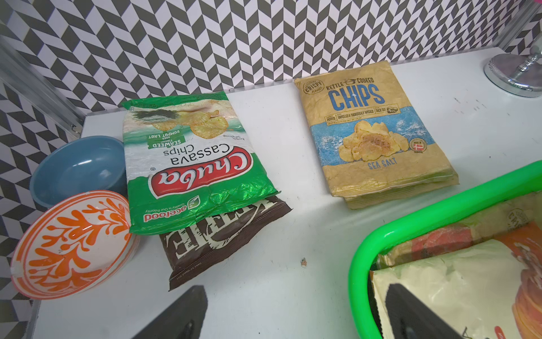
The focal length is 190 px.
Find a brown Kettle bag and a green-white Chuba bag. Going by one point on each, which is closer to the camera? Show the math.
Brown Kettle bag: pixel (217, 237), depth: about 25.9 cm
Green-white Chuba bag: pixel (191, 158), depth: about 30.5 cm
Comparison: 25.9 < 30.5
Answer: brown Kettle bag
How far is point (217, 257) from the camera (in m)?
0.251
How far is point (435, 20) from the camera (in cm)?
47.2
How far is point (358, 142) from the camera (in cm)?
35.7
